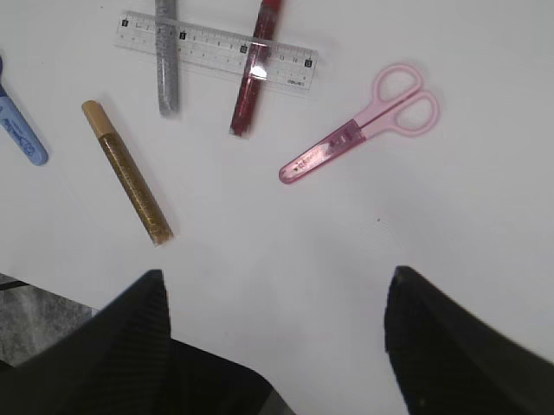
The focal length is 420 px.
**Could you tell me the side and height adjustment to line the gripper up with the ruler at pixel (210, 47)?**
left 0.043 m and up 0.039 m

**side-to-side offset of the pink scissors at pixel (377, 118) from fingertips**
right 0.078 m

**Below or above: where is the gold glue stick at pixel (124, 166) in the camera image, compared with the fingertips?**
above

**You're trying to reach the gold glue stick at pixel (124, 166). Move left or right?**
left

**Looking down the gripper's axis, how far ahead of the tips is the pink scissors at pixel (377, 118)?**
0.198 m

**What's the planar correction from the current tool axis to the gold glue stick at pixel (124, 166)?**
left 0.115 m and down 0.048 m

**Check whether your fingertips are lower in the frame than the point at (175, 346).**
no

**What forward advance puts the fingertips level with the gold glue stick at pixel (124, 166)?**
0.220 m

